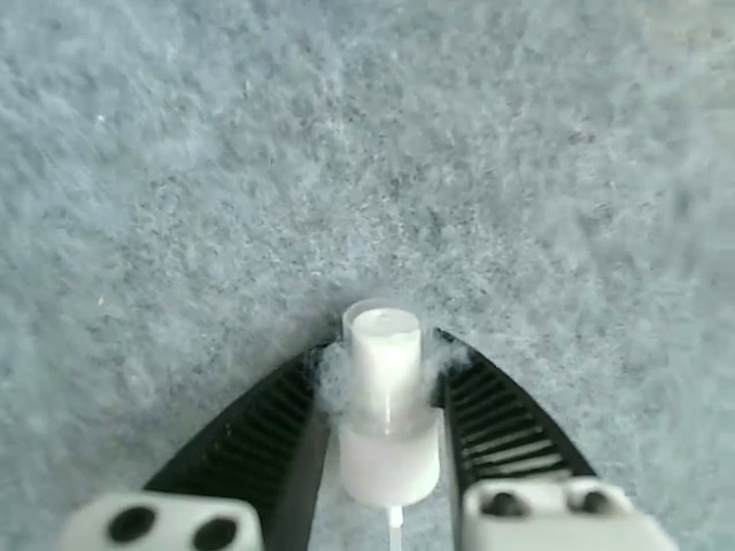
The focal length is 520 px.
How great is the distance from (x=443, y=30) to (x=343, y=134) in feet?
0.10

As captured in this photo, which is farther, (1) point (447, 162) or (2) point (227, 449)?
(1) point (447, 162)

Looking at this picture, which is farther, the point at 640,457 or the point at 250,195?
the point at 640,457

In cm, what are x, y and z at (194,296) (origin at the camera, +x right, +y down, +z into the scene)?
(-4.2, 0.6, 12.5)

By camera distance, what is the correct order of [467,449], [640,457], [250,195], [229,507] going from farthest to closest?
1. [640,457]
2. [250,195]
3. [467,449]
4. [229,507]

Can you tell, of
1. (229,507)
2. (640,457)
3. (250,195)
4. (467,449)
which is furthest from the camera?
(640,457)

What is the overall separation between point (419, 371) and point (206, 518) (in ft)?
0.19

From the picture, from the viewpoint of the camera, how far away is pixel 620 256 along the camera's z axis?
0.13 m

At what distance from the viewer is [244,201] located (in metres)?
0.12

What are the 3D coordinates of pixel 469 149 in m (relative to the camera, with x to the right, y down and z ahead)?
(0.023, -0.028, 0.119)

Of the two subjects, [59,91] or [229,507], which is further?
[59,91]

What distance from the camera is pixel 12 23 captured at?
0.10m

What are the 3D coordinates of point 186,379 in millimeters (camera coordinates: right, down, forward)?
(-46, 27, 132)

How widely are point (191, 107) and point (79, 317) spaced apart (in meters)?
0.06

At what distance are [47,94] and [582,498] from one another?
4.89 inches

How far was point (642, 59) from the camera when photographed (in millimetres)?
115

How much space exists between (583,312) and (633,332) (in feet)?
0.05

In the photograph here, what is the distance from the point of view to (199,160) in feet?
0.38

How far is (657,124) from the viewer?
0.12 meters

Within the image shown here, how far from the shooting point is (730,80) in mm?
118

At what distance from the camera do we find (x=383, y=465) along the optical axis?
120 mm

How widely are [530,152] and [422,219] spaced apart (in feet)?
0.10

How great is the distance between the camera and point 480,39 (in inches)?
4.36
